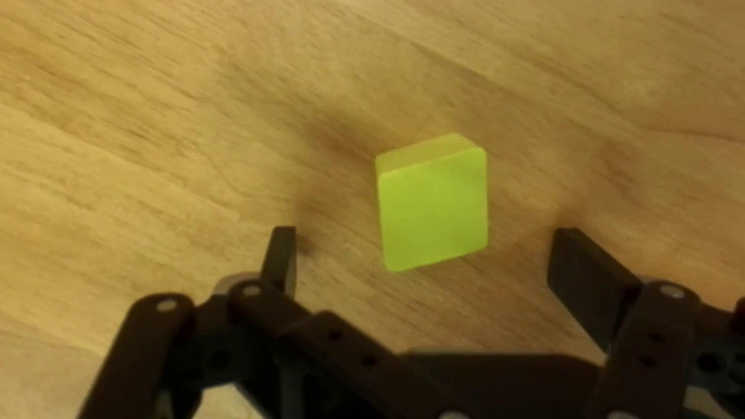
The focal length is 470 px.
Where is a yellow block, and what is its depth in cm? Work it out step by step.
Position in the image: (434, 208)
Edge pixels: (378, 206), (487, 197)
Span in pixels = sqrt((487 - 378)^2 + (206 - 197)^2) = 109 px
Physical span ≈ 2.9 cm
Depth = focal length * physical span / span in pixels = 470 * 2.9 / 109 = 12.5 cm
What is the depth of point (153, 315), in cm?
10.3
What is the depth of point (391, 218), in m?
0.13
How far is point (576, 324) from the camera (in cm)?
16.9
